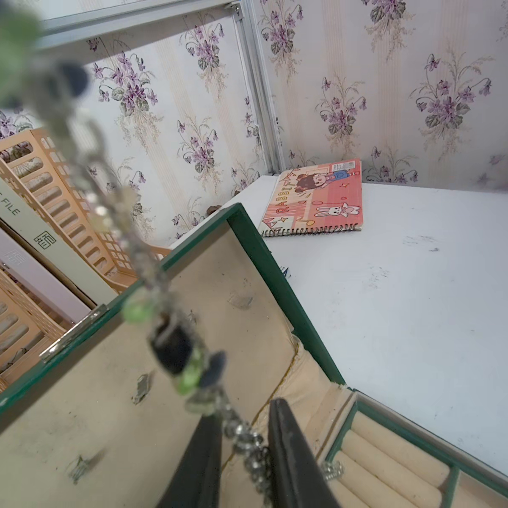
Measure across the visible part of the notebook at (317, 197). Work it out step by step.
Physical size ≈ 19.0 cm
Opposite edges: (270, 201), (361, 194)
Size in the image = √((361 - 270)² + (201 - 194)²) = 91 px
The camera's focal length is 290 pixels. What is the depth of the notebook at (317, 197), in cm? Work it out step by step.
Distance from the camera = focal length × physical size / size in the image = 290 × 19.0 / 91 = 60.5 cm
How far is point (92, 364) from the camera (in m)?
0.142
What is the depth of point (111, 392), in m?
0.147
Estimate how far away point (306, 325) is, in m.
0.214
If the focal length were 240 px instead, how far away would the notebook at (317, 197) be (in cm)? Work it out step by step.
Distance from the camera = focal length × physical size / size in the image = 240 × 19.0 / 91 = 50.1 cm
